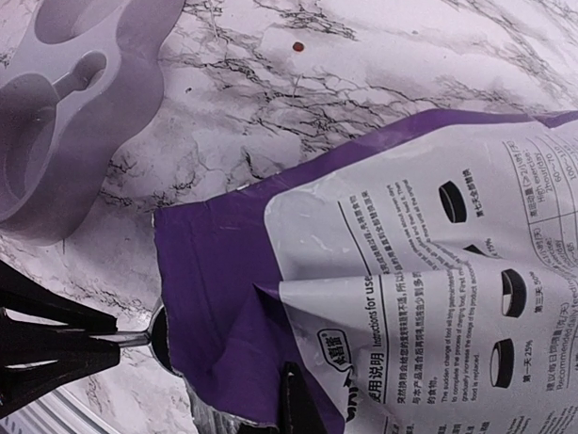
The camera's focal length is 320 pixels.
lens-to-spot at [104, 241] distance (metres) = 0.224
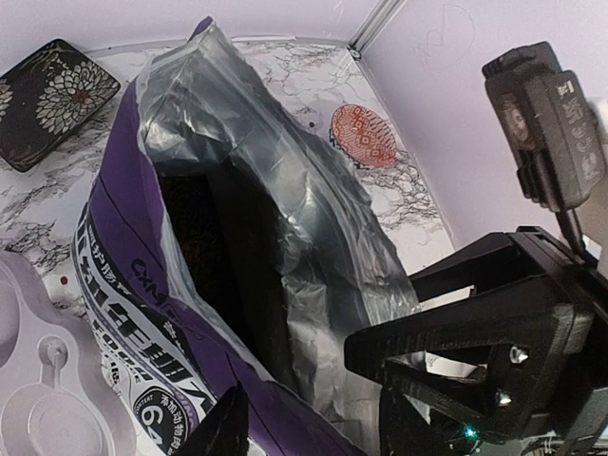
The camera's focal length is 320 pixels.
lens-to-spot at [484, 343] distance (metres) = 0.093
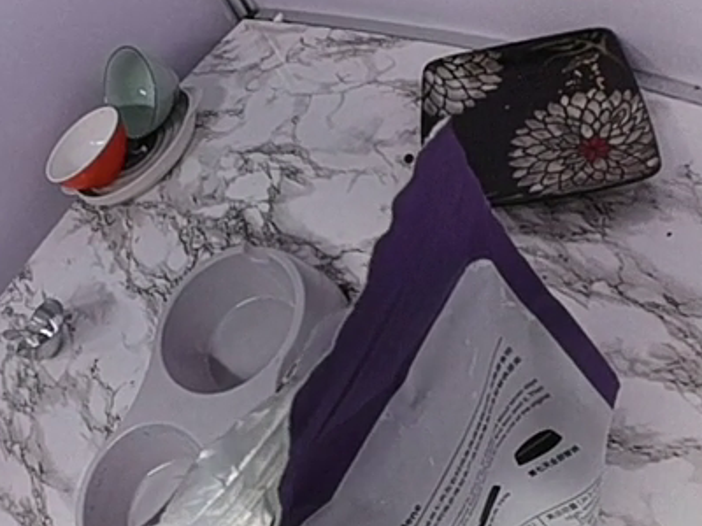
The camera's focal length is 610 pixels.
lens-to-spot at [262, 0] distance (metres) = 0.841
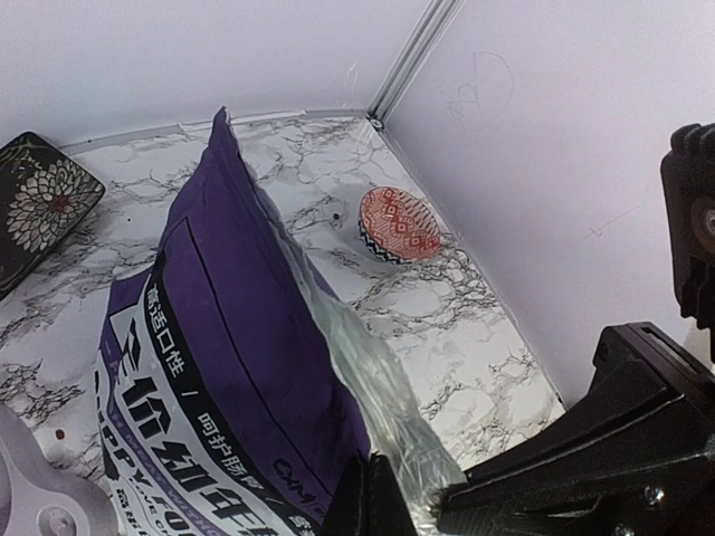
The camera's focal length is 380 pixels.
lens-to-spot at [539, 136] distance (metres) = 0.505
